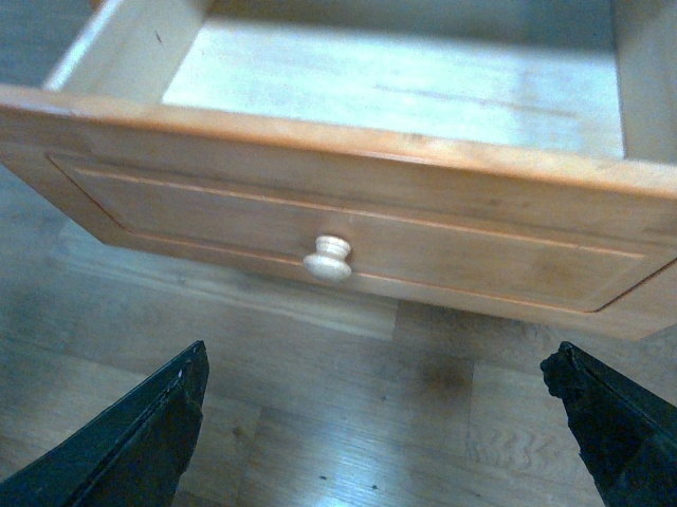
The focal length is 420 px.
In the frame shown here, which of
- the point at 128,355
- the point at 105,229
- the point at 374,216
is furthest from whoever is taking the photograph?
the point at 128,355

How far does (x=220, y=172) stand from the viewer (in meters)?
0.187

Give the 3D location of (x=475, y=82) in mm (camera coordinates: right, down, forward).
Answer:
(102, -132, 312)

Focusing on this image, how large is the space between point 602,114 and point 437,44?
0.434 feet

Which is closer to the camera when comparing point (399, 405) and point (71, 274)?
point (399, 405)

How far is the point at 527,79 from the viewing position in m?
0.309

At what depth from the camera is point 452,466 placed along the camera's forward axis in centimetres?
46.8

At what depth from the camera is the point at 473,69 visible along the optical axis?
0.318 meters

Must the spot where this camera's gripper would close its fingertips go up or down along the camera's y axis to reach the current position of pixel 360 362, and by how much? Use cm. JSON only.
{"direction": "down", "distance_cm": 10.7}

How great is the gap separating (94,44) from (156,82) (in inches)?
2.52

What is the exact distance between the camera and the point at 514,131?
0.292 m

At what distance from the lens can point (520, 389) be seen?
1.634 feet

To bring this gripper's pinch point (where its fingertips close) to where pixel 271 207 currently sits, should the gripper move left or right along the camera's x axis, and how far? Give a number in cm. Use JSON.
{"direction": "left", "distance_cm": 4.0}

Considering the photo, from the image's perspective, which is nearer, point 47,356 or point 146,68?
point 146,68

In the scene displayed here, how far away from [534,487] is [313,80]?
470mm

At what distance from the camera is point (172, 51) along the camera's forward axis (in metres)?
0.324

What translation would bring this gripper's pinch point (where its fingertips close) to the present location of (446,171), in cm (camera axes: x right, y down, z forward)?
(3.1, -5.4, 5.2)

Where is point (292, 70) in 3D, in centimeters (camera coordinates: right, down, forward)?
(-3.7, -14.9, 33.1)

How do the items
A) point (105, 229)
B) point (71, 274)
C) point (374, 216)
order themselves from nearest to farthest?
1. point (374, 216)
2. point (105, 229)
3. point (71, 274)

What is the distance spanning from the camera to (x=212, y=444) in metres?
0.497

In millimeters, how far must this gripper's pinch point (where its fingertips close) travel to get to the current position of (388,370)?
437

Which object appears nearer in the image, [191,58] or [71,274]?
[191,58]

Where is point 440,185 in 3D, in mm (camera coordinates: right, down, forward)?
(39, -28, 160)

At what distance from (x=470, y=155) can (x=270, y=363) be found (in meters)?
0.441

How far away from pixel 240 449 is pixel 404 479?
192 millimetres

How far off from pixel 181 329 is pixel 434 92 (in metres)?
0.436

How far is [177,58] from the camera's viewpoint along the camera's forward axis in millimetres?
332
